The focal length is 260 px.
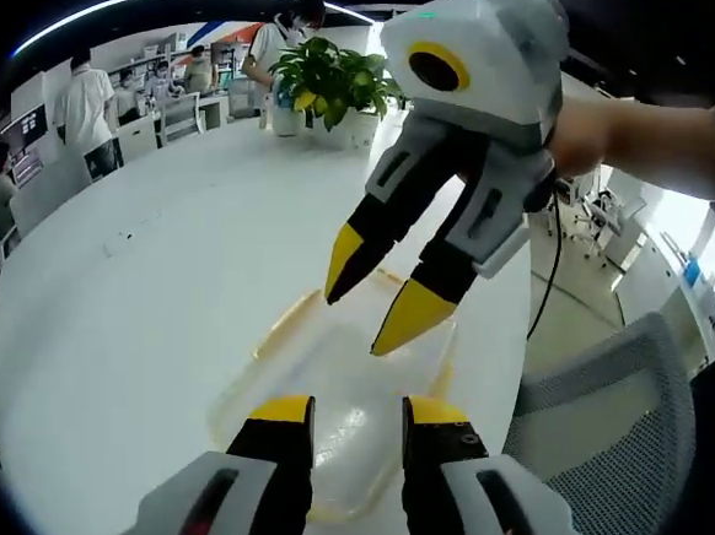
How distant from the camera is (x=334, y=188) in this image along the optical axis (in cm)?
48.9

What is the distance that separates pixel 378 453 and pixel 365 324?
5.17 inches

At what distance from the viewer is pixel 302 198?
1.466ft

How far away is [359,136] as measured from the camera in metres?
0.642

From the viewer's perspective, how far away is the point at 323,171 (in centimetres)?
54.8

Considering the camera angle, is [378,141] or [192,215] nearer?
[192,215]

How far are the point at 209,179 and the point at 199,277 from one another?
32.0cm

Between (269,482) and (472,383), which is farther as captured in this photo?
(472,383)

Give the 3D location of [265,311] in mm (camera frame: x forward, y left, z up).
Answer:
(262, 97, -46)

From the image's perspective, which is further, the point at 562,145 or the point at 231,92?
the point at 231,92

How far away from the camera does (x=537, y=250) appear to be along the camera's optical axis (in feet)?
6.875

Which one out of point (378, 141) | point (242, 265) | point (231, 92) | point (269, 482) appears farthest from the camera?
point (231, 92)

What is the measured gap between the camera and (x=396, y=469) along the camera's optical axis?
159 mm

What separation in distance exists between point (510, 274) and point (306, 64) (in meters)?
0.664

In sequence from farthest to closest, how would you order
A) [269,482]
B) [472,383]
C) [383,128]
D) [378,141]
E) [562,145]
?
[383,128]
[378,141]
[472,383]
[562,145]
[269,482]

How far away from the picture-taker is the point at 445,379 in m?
0.225

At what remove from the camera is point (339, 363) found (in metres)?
0.229

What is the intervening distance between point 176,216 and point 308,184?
263 millimetres

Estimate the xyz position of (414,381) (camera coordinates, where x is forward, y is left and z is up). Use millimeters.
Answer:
(222, -53, -105)

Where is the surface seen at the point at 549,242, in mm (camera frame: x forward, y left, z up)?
(2283, -2103, 297)

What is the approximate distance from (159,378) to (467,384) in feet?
1.000

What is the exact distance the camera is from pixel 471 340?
263mm

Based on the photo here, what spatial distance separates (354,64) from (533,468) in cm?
79.4
